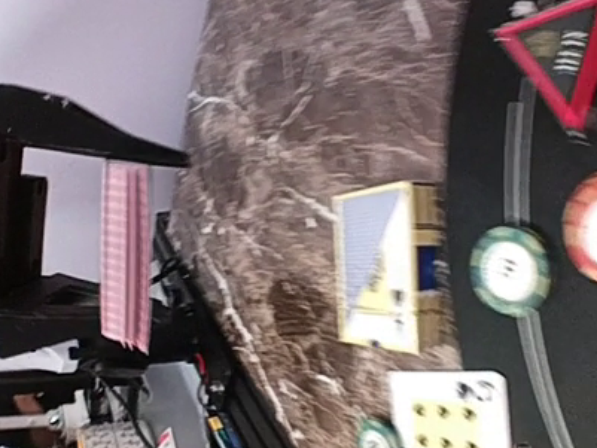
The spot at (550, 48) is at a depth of 0.190 meters.
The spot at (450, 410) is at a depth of 0.253 meters.
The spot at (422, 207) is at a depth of 0.263 meters.
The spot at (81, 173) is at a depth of 0.629 meters.
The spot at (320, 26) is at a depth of 0.358 meters.
